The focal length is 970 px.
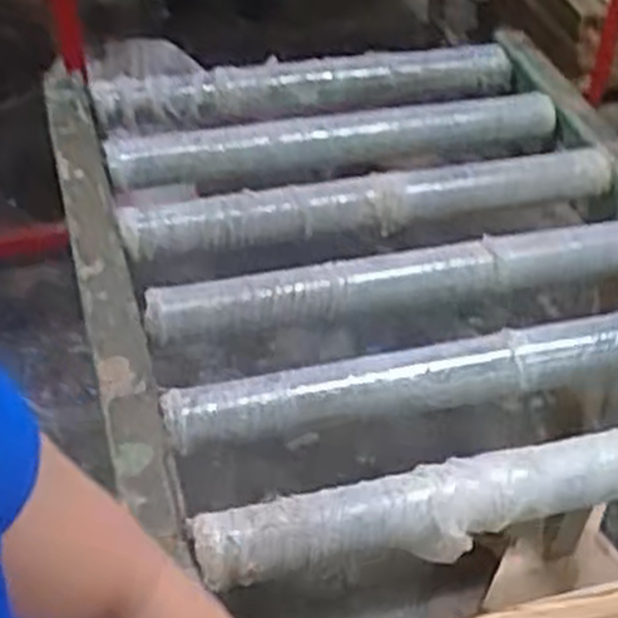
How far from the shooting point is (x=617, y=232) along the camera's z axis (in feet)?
3.540

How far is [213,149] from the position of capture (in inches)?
45.93

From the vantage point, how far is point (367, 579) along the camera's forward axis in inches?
60.04

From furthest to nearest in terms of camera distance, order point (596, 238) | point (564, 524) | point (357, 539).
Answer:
point (564, 524), point (596, 238), point (357, 539)

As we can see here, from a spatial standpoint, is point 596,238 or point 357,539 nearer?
point 357,539

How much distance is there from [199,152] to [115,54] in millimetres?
1010

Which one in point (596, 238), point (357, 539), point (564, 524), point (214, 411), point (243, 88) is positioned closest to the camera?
point (357, 539)

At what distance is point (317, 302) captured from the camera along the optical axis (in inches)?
39.12

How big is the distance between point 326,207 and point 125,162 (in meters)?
0.244

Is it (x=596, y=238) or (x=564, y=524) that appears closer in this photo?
(x=596, y=238)

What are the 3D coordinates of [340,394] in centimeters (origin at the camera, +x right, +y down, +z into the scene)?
(2.9, 7.9, 88.7)

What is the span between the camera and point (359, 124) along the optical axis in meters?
1.247

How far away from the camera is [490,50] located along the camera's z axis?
53.80 inches

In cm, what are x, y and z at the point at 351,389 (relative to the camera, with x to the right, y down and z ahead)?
(4.0, 7.5, 88.9)

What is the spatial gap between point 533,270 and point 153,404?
0.470m

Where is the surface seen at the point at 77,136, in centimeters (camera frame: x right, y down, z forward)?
(-26.1, -19.3, 114.9)

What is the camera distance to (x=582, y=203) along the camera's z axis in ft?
3.982

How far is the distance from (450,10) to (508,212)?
165.5 cm

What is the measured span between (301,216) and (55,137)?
0.310 metres

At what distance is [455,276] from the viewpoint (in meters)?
1.040

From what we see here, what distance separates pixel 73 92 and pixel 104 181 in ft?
0.579

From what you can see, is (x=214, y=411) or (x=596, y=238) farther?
(x=596, y=238)

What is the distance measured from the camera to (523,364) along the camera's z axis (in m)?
0.927
